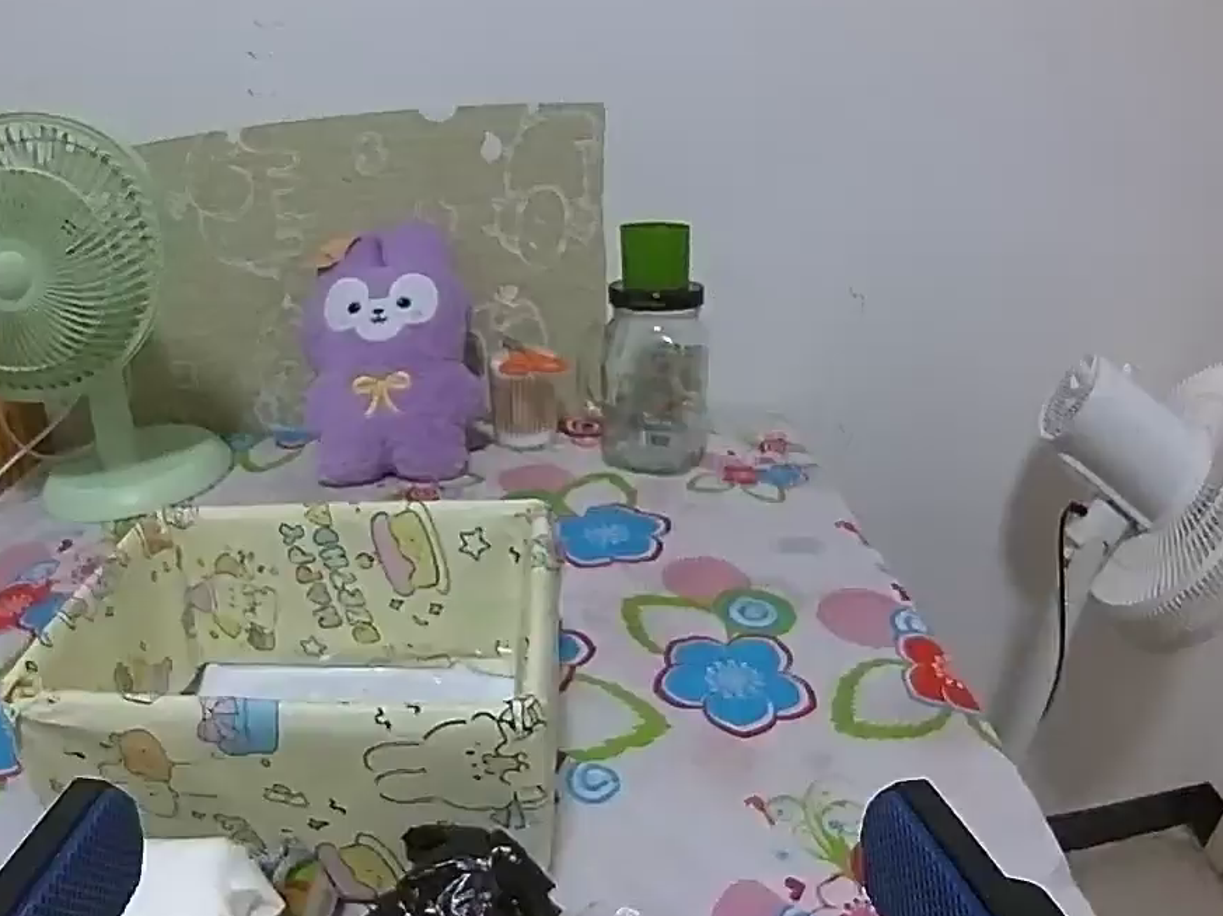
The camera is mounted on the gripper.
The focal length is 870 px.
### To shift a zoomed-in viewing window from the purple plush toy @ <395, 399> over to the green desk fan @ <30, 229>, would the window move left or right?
left

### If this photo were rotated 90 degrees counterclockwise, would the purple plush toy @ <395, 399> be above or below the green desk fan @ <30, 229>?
above

